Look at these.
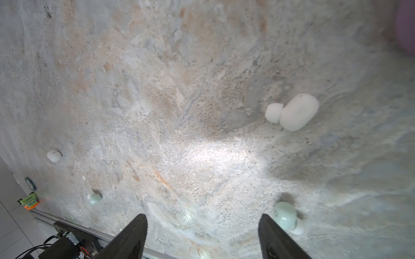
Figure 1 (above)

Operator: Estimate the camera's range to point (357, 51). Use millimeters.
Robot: 75 mm
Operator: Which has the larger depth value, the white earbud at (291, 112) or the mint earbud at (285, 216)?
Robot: the mint earbud
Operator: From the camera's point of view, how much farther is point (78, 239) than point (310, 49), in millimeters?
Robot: 281 mm
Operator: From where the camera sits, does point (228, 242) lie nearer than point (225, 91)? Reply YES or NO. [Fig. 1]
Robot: NO
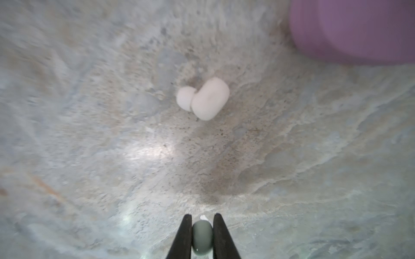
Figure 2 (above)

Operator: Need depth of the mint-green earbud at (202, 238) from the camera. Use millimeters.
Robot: 78 mm
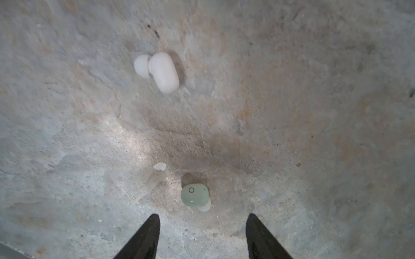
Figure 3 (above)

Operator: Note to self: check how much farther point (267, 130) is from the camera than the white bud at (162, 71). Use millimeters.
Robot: 29 mm
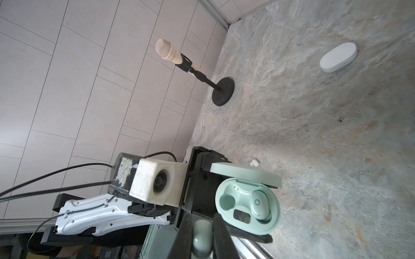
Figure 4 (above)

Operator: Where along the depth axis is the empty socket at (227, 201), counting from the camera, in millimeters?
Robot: 129 mm
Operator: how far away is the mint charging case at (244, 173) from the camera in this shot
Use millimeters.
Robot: 116 mm
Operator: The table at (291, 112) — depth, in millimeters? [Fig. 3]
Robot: 114 mm
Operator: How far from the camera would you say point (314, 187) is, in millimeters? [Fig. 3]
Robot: 136 mm
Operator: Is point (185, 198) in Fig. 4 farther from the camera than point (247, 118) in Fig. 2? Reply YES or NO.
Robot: YES
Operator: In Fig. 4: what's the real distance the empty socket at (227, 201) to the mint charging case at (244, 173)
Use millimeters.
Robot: 31 mm
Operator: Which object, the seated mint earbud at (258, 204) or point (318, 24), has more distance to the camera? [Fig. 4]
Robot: point (318, 24)
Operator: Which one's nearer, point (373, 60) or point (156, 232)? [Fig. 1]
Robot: point (373, 60)
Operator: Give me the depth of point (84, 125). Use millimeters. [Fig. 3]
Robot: 99 mm
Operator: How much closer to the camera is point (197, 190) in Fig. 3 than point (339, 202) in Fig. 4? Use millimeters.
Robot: 159 mm
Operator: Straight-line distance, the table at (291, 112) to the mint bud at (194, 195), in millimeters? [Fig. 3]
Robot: 99 mm
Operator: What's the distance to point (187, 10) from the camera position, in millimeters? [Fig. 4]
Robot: 665 mm
